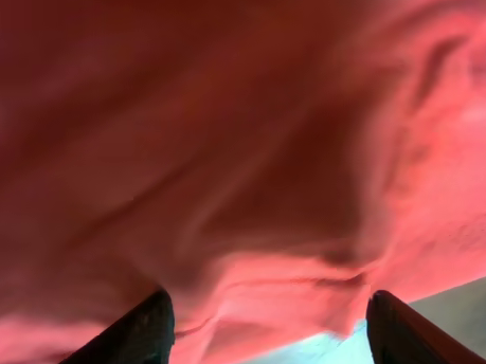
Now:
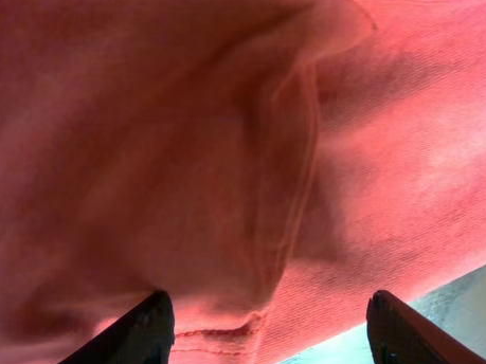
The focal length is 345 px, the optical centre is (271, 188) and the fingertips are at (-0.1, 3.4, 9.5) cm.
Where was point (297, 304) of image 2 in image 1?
[400, 263]
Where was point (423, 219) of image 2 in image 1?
out of view
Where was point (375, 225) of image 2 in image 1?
[476, 199]
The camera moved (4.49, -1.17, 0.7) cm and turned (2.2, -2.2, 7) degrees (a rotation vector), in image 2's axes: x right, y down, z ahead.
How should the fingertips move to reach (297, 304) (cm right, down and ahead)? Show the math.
Match in image 1: (400, 263)
Lens distortion: small
Without the rotation = (400, 263) rotated by (-2.2, 2.2, -7) degrees = (426, 261)
Parallax in x = 426 - 297 = 129 px
Pixels from centre = 426 - 271 = 155 px
Depth = (focal length · move right - pixels from centre · move ahead) / parallax = (345 · 4.49 - 155 · 0.7) / 129 = (1549.05 - 108.5) / 129 = 1440.55 / 129 = 11.2 cm
Right of the camera = (x - centre x) · depth / focal length = (297 - 271) · 11.2 / 345 = 0.8 cm
Down from the camera = (y - centre y) · depth / focal length = (304 - 188) · 11.2 / 345 = 3.8 cm
From the fingertips = (right, down, depth) - fingertips = (0.8, 3.8, 11.2) - (-0.1, 3.4, 9.5) = (0.9, 0.4, 1.7) cm
Is that point where the fingertips would close? maybe
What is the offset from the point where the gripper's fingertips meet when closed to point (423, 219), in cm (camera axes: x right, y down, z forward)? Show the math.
Match in image 1: out of view, so can't triangulate
Depth by eye ≈ 11.4 cm
Right of the camera = (x - centre x) · depth / focal length = (423 - 271) · 11.4 / 345 = 5.0 cm
Down from the camera = (y - centre y) · depth / focal length = (219 - 188) · 11.4 / 345 = 1.0 cm
From the fingertips = (right, down, depth) - fingertips = (5.0, 1.0, 11.4) - (-0.1, 3.4, 9.5) = (5.1, -2.4, 1.9) cm
Is that point where the fingertips would close? no
